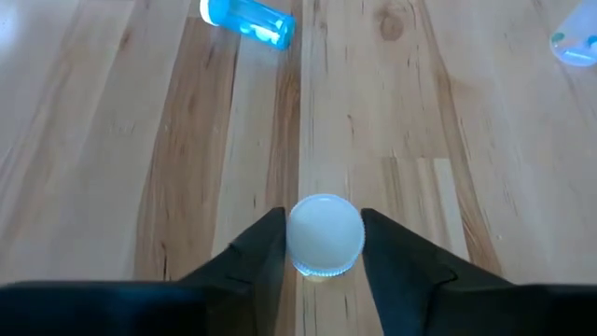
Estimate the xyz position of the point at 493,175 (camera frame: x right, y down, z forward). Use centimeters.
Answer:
(11.1, 0.3, 17.2)

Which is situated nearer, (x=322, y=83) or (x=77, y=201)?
(x=77, y=201)

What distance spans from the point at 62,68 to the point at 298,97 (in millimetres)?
165

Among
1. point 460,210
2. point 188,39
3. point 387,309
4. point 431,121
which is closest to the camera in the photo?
point 387,309

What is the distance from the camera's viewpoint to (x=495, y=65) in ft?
0.68

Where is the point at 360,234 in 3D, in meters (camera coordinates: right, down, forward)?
(0.018, 0.020, 0.093)

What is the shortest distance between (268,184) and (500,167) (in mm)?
135

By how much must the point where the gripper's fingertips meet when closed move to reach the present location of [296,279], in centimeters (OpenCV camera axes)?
(-1.2, 3.5, 4.0)

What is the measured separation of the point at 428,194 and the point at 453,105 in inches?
2.63

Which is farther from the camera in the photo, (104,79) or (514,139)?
(104,79)

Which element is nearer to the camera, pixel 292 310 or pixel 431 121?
pixel 292 310

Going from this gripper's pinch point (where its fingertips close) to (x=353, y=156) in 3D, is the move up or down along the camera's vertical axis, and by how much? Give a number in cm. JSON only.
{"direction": "up", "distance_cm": 2.7}

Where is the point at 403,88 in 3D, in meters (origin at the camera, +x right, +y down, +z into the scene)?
(0.068, -0.054, 0.199)

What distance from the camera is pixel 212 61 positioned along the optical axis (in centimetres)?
20.9

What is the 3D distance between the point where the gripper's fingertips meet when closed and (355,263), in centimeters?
5.4

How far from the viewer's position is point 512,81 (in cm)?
20.1

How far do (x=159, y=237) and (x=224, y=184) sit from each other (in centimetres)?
4.4

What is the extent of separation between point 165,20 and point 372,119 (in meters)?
0.17

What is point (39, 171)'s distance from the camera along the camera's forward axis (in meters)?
0.17

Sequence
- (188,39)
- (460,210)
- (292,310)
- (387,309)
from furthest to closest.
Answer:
(188,39), (460,210), (292,310), (387,309)

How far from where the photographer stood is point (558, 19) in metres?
0.23

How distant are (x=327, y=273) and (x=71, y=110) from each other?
19.9 centimetres

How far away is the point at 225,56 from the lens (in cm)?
21.1

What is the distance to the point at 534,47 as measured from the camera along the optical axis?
214 mm

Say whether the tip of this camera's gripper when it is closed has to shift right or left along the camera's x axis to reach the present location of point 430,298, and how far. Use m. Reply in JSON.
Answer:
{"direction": "right", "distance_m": 0.017}

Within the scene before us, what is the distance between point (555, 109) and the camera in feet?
0.63

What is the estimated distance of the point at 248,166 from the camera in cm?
17.5
